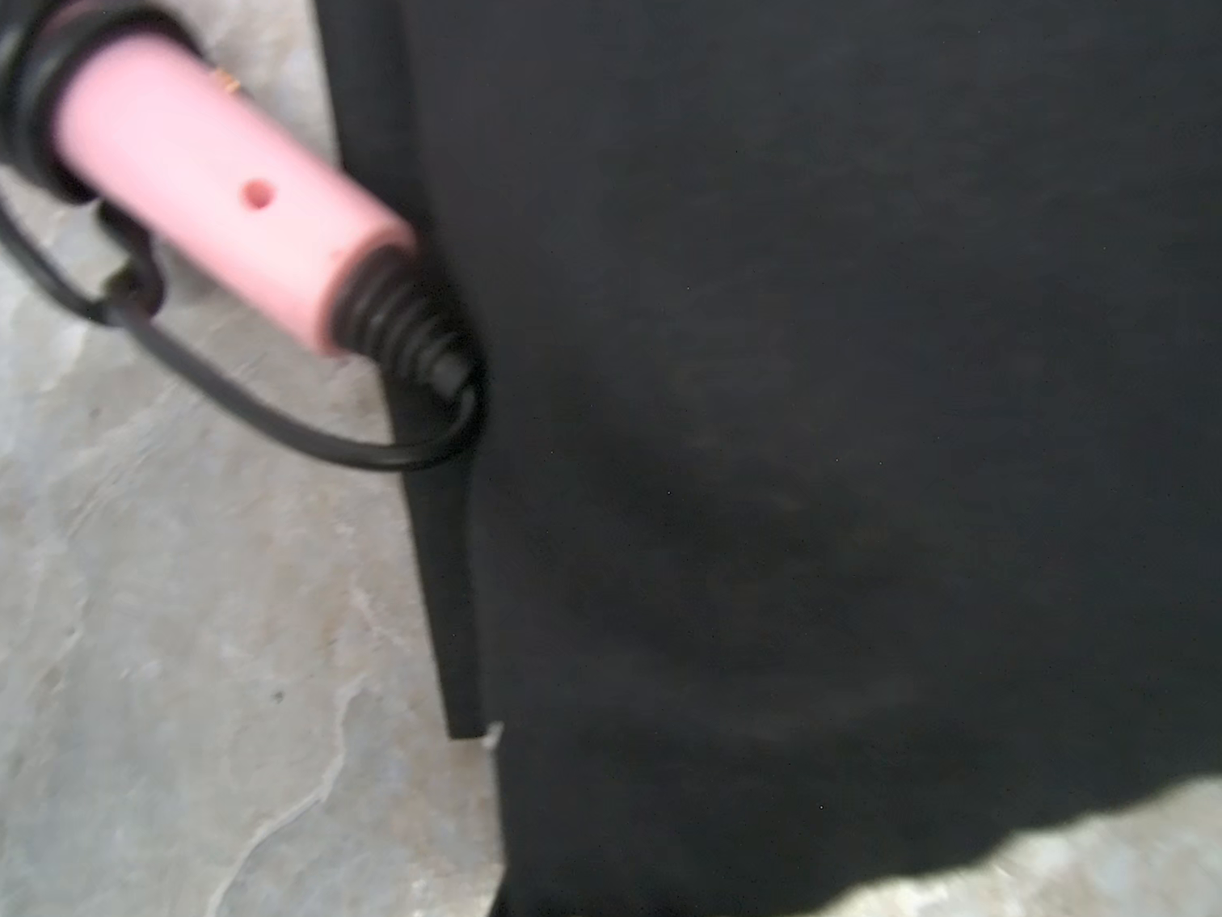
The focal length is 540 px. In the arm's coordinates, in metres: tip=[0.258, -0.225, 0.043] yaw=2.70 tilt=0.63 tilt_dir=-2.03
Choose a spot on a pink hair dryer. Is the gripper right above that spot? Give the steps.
Pink hair dryer: pixel (72, 89)
Going straight down, the gripper lands at: (590, 731)
Offset right in the picture ≈ -0.098 m
Offset up in the picture ≈ 0.119 m
Picture right, in the arm's axes = (cos(yaw), sin(yaw)) = (cos(2.70), sin(2.70)) = (-0.904, 0.427)
Picture up, in the arm's axes = (-sin(yaw), cos(yaw)) = (-0.427, -0.904)
Move = offset right × picture right + offset up × picture up = -0.098 × (-0.904, 0.427) + 0.119 × (-0.427, -0.904) = (0.038, -0.149) m
New position = tip + move = (0.258, -0.225) + (0.038, -0.149) = (0.296, -0.374) m
Distance to move = √(0.038² + (-0.149)²) = 0.154 m
Lined up (within 0.02 m)? 0.154 ≥ 0.02, so no
